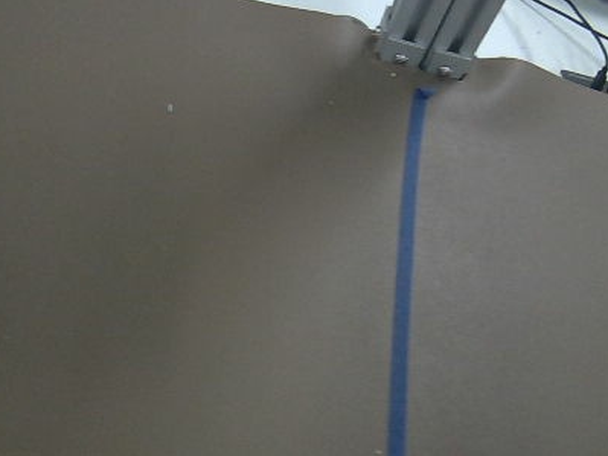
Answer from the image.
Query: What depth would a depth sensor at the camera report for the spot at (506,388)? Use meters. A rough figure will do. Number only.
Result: 0.41
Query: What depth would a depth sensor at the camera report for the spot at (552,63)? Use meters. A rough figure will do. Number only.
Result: 0.71
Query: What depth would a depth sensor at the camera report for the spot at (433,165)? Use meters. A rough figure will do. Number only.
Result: 0.48
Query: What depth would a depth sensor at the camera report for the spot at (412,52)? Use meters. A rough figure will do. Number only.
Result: 0.49
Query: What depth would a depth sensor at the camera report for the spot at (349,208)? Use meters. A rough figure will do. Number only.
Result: 0.45
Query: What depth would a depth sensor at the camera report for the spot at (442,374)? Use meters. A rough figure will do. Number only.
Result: 0.41
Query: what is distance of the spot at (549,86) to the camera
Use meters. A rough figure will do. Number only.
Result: 0.54
